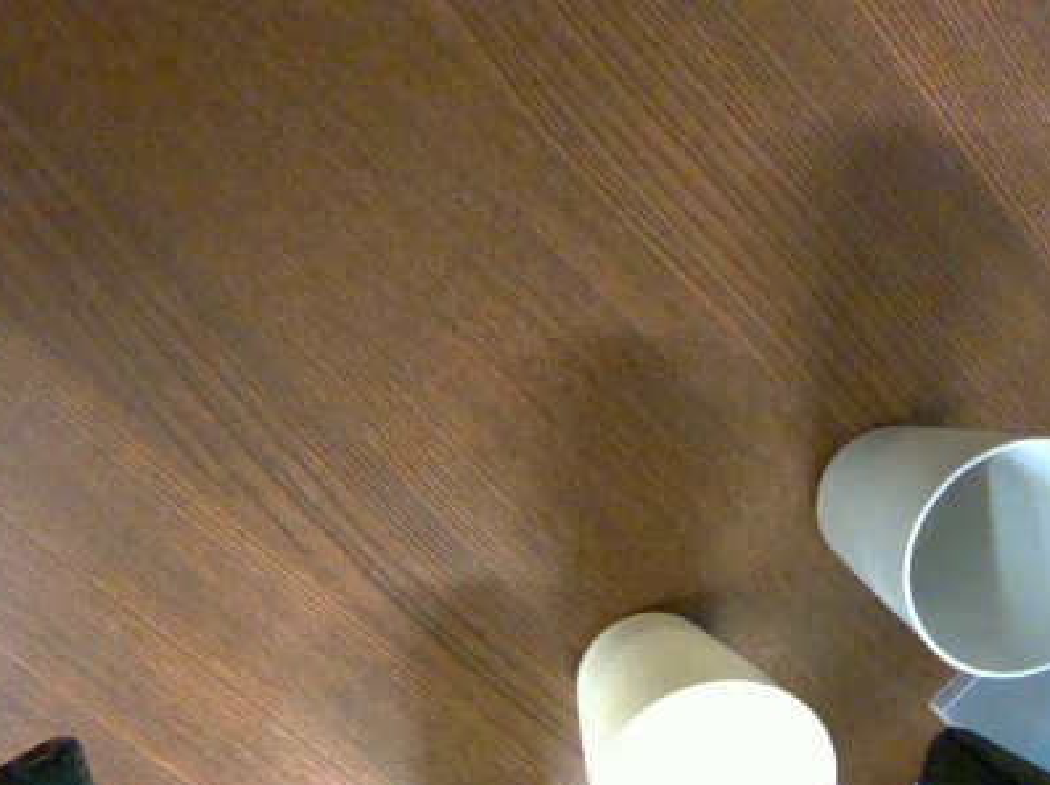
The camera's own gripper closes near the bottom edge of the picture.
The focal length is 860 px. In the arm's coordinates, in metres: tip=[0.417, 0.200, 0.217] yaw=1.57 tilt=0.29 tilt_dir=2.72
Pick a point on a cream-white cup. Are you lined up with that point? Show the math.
Cream-white cup: at (982, 527)
Spot straight below the gripper: (442, 449)
Error right in the picture ≈ 0.201 m
Error up in the picture ≈ -0.028 m
Picture right, in the arm's axes = (cos(yaw), sin(yaw)) = (cos(1.57), sin(1.57)) = (0.001, 1.000)
Picture up, in the arm's axes = (-sin(yaw), cos(yaw)) = (-1.000, 0.001)
Move = error right × picture right + error up × picture up = 0.201 × (0.001, 1.000) + (-0.028) × (-1.000, 0.001) = (0.028, 0.201) m
New position = tip + move = (0.417, 0.200) + (0.028, 0.201) = (0.445, 0.401) m
Length of the move = √(0.028² + 0.201²) = 0.203 m
Lined up (within 0.02 m)? 0.203 ≥ 0.02, so no
